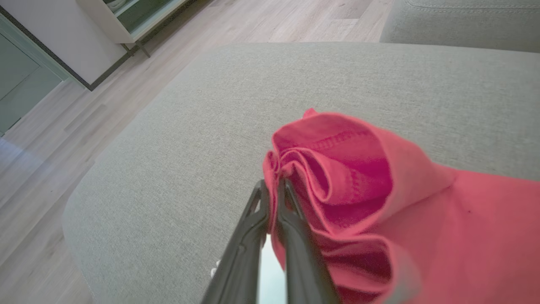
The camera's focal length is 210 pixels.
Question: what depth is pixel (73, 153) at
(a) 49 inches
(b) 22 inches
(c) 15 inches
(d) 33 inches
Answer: a

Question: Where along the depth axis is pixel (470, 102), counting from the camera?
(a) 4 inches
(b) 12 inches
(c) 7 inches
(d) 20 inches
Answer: c

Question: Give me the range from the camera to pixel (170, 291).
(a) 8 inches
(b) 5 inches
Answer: a

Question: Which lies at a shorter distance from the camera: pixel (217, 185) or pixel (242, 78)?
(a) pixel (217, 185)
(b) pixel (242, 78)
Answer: a

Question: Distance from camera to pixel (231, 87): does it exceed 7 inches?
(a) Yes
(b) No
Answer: a

